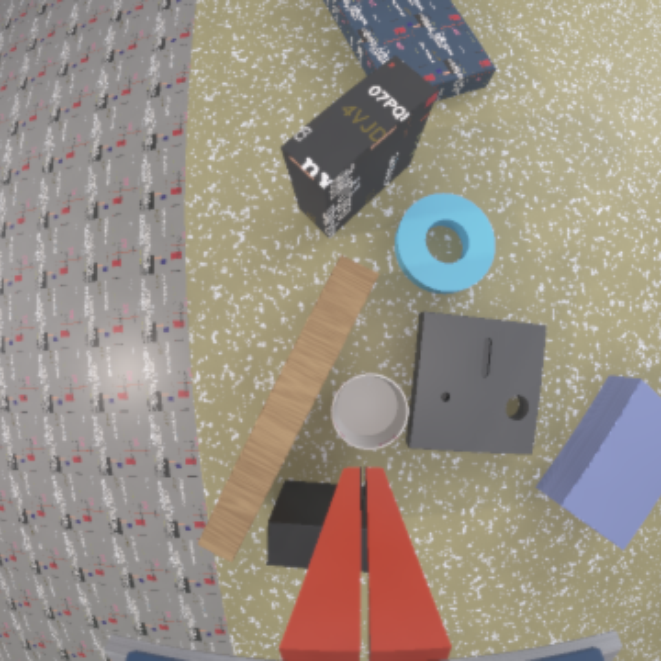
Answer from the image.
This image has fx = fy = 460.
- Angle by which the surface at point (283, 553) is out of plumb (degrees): 90°
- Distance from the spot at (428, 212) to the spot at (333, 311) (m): 0.129 m
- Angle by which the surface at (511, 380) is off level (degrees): 0°
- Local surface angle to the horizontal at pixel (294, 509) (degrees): 90°
